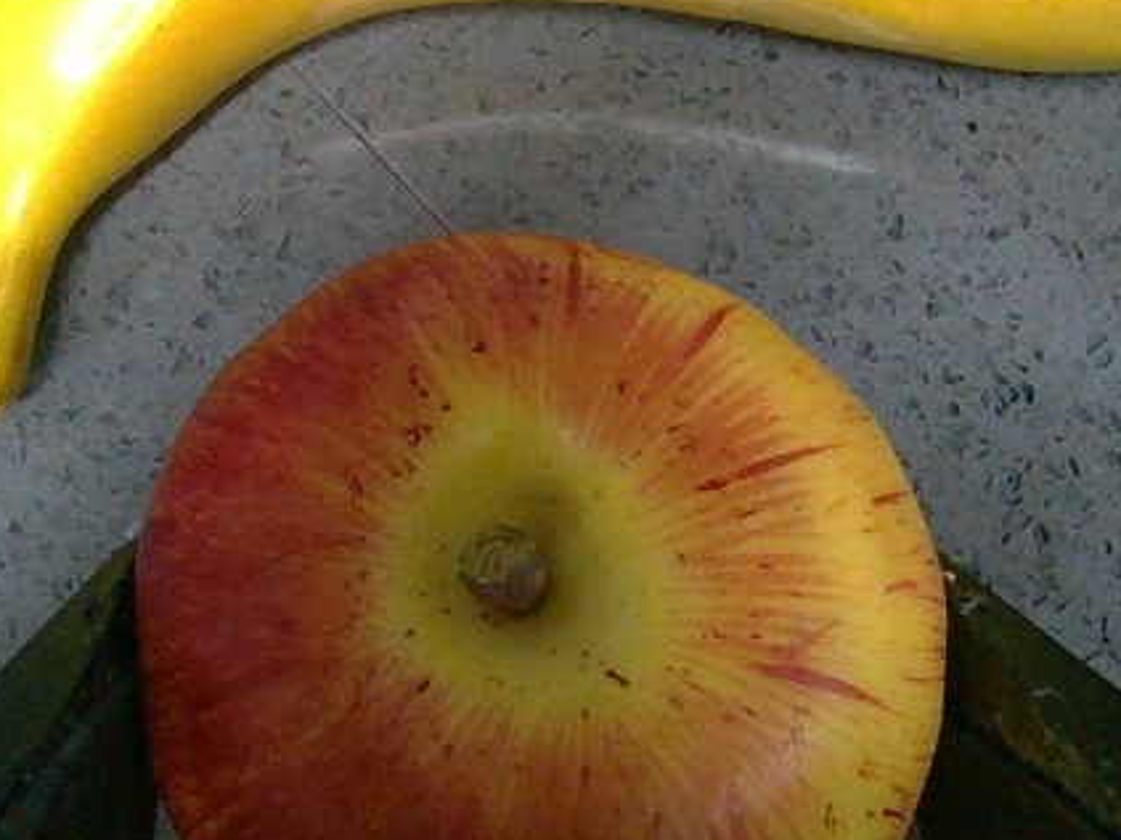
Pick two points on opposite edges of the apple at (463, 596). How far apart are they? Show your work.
Physical size ≈ 5.9 cm
Edges: (139, 596), (942, 596)
Size in the image = 942 − 139 = 803 px
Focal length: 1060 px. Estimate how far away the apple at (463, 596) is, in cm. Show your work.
Depth = focal length × physical size / size in the image = 1060 × 5.9 / 803 = 7.8 cm
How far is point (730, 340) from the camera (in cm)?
8.2
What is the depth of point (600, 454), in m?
0.079
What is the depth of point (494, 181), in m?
0.158
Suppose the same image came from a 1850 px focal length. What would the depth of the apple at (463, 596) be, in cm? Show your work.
Depth = focal length × physical size / size in the image = 1850 × 5.9 / 803 = 13.6 cm
